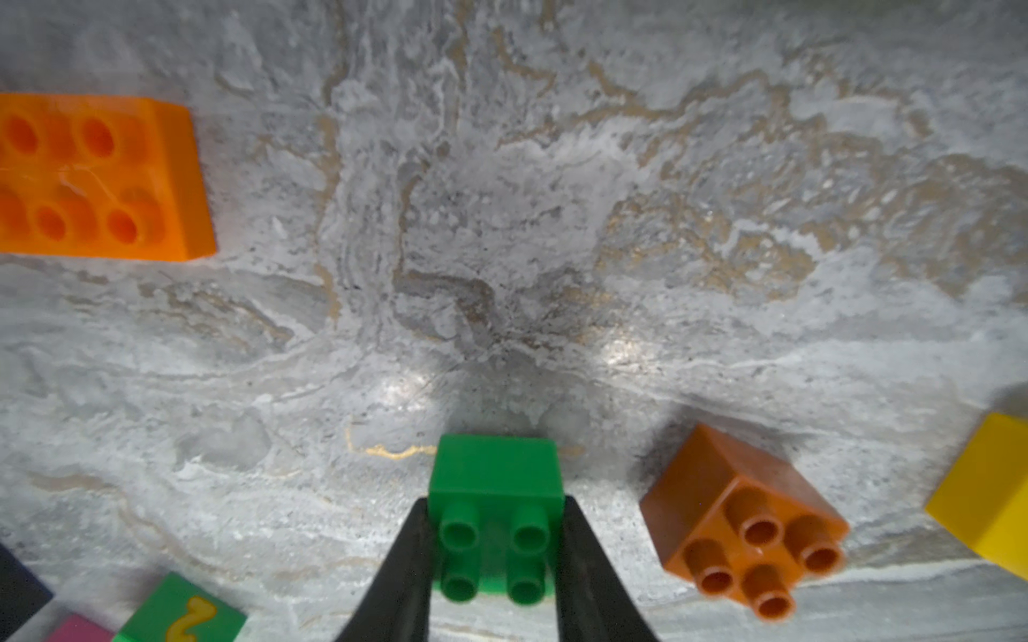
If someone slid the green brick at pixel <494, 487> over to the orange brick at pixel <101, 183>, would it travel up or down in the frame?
Up
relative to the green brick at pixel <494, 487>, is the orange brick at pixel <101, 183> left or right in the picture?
Left
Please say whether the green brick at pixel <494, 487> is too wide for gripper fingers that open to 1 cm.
Yes
